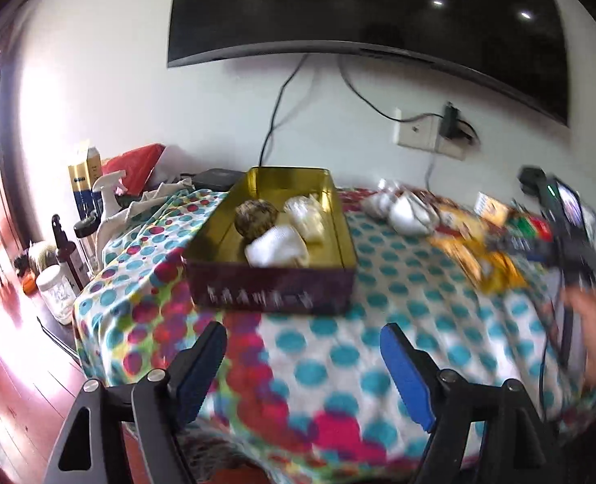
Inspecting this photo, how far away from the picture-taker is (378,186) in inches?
21.89

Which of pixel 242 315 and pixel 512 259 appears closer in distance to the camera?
pixel 242 315

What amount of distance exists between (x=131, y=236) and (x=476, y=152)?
750 mm

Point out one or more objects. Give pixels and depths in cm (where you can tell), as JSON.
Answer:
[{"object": "rolled white sock", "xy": [276, 246], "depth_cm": 23.3}, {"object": "woven ball", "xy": [256, 218], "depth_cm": 29.4}, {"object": "gold tin", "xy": [343, 236]}, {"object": "crumpled clear bag", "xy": [307, 218]}]

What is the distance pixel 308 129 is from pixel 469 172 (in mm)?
400

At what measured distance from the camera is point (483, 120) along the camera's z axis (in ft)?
1.351

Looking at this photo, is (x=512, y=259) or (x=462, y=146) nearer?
(x=512, y=259)

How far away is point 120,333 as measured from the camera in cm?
18.0

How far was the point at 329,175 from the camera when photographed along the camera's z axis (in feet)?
1.425

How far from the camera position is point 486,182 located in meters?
0.481

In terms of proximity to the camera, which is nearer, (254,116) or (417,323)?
(417,323)

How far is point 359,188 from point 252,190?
0.249 meters

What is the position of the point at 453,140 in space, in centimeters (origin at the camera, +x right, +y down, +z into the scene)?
(35.2, -23.7, 45.3)

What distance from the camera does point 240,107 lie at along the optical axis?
52.1cm

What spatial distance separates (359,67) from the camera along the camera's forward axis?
0.429m

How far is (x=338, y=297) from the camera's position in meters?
0.207

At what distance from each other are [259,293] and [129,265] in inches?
7.99

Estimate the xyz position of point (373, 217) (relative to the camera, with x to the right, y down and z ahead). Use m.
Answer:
(0.127, -0.042, 0.406)
